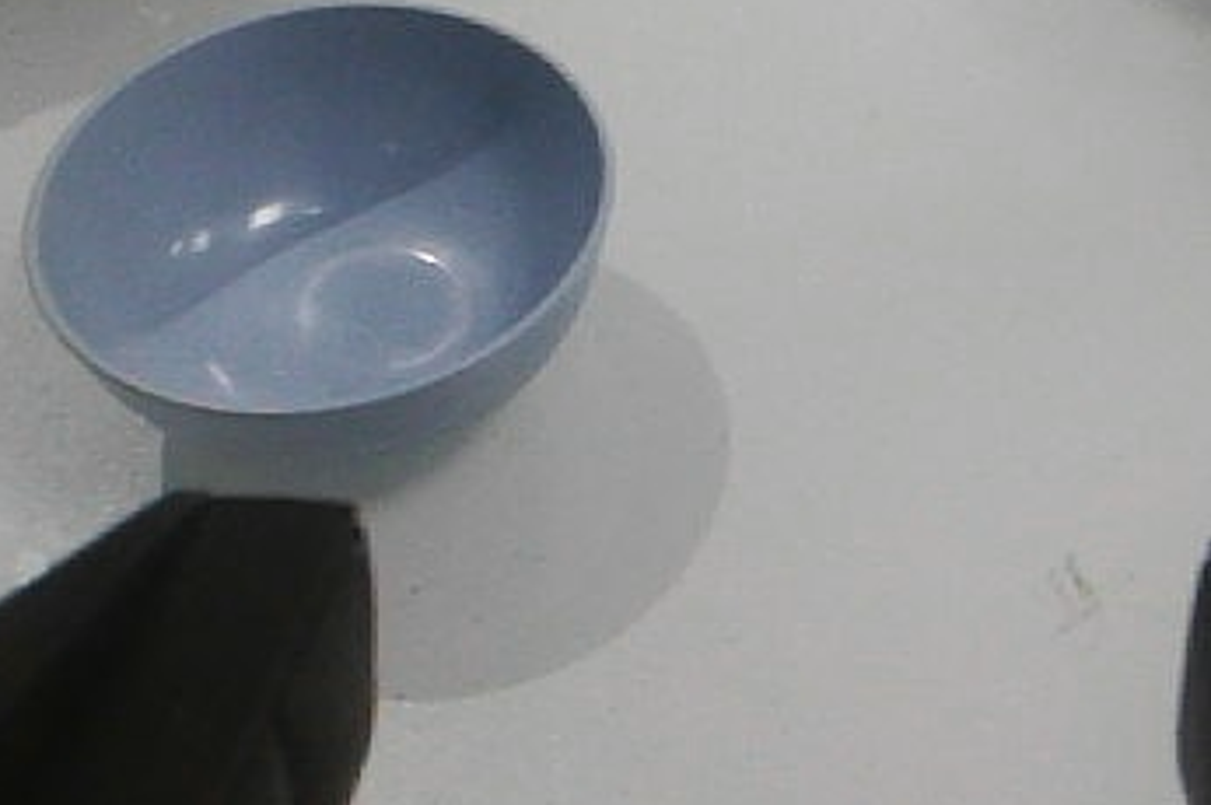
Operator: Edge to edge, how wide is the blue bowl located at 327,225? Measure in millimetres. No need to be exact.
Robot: Roughly 128 mm.
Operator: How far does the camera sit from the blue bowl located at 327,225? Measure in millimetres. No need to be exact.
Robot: That's 449 mm.
